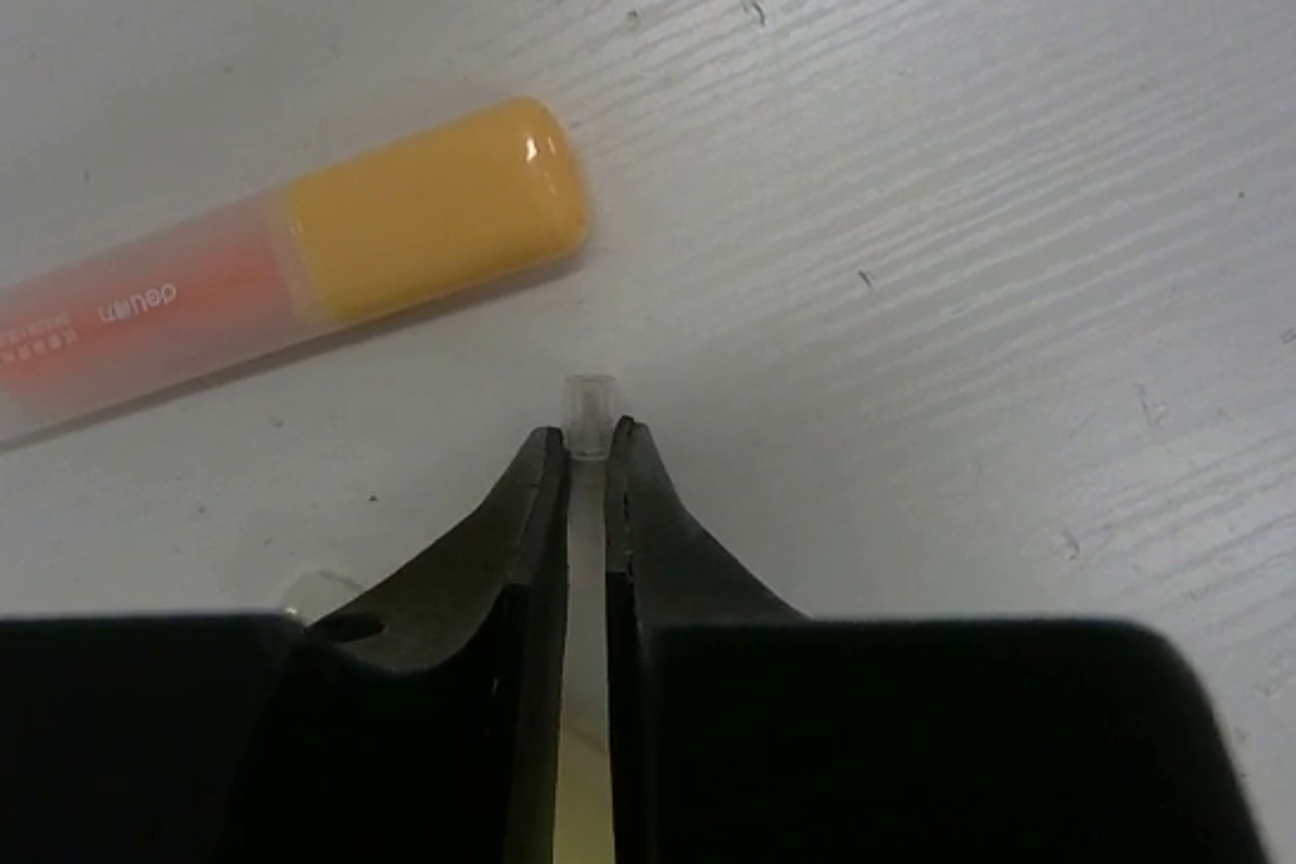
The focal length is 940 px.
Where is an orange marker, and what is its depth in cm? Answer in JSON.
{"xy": [248, 283], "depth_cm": 13.9}
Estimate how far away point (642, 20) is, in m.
0.144
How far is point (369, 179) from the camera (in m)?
0.135
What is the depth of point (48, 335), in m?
0.146
